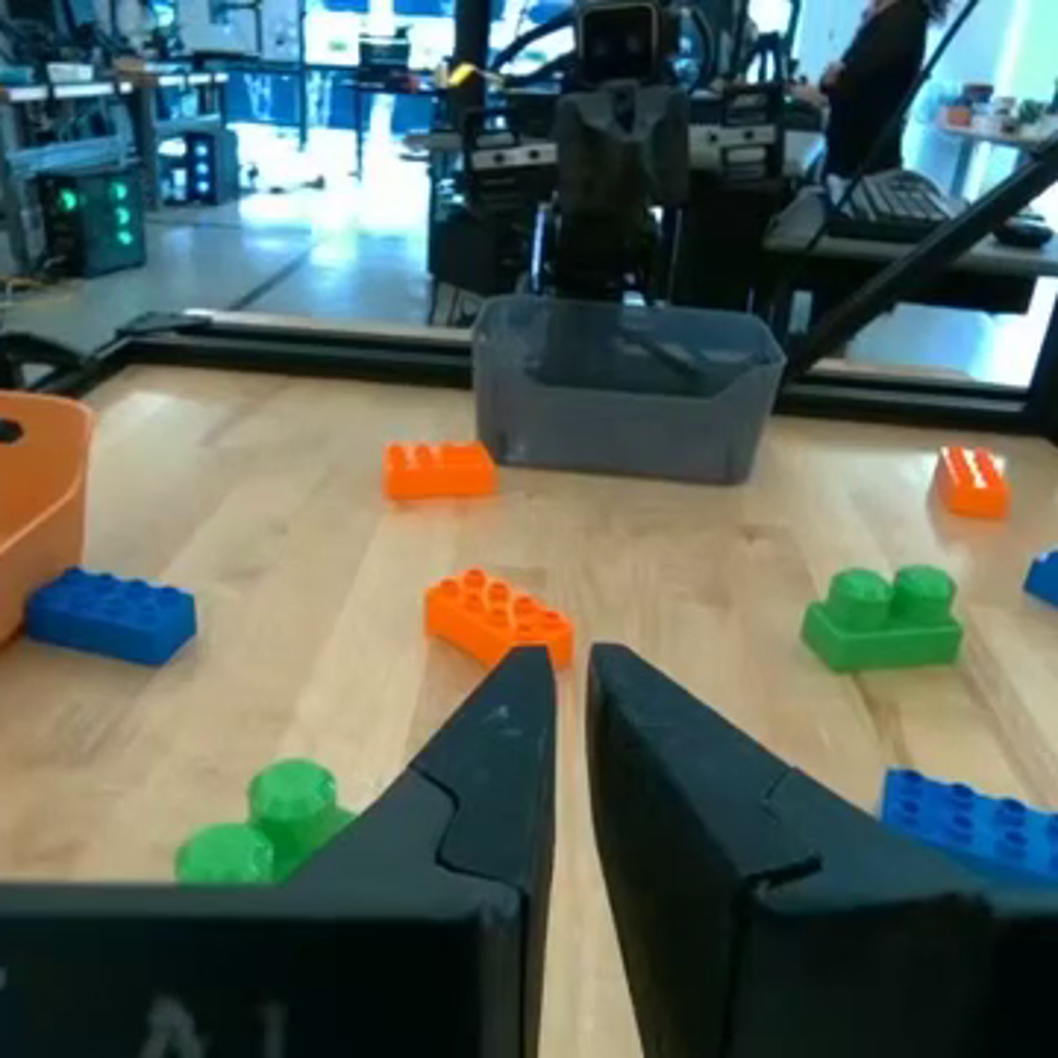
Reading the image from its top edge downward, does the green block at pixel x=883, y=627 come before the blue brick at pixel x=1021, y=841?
yes

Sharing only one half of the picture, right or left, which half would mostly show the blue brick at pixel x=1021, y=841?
right

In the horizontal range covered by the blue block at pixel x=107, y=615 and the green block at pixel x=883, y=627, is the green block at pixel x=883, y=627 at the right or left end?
right

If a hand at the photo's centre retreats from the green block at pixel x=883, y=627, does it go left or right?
left

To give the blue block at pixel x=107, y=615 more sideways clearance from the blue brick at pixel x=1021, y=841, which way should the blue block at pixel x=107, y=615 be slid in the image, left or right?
left

